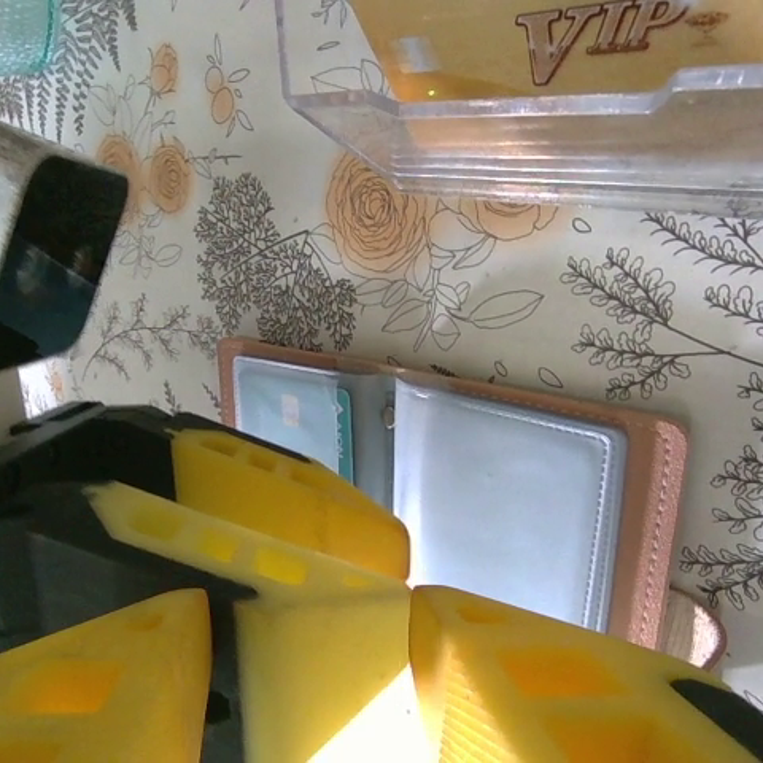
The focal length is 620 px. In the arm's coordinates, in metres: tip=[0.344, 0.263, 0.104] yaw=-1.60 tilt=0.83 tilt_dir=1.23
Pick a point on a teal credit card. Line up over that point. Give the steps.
Teal credit card: pixel (291, 417)
Going straight down, the gripper lands at: (311, 617)
Gap right in the image ≈ -0.088 m
Gap up in the image ≈ -0.002 m
Image right, in the arm's axes = (cos(yaw), sin(yaw)) = (cos(-1.60), sin(-1.60)) = (-0.029, -1.000)
Image up, in the arm's axes = (-sin(yaw), cos(yaw)) = (1.000, -0.029)
Move = gap right × image right + gap up × image up = -0.088 × (-0.029, -1.000) + (-0.002) × (1.000, -0.029) = (0.001, 0.088) m
Goal = tip + move = (0.344, 0.263) + (0.001, 0.088) = (0.345, 0.351) m
Length of the move = √(0.001² + 0.088²) = 0.088 m
Lined up to begin with (within 0.02 m)? 0.088 ≥ 0.02, so no
